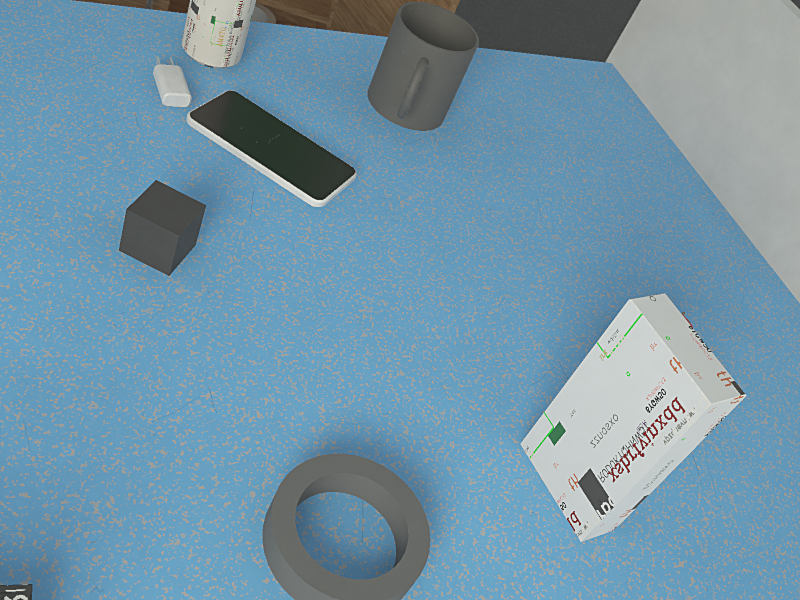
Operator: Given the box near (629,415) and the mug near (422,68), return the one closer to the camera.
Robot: box
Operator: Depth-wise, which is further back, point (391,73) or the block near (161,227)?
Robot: point (391,73)
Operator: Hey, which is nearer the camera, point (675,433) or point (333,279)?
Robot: point (675,433)
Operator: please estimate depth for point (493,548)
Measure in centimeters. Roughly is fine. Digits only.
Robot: 64
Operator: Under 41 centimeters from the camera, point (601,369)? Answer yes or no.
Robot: no
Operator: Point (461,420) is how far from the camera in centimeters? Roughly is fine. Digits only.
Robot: 71
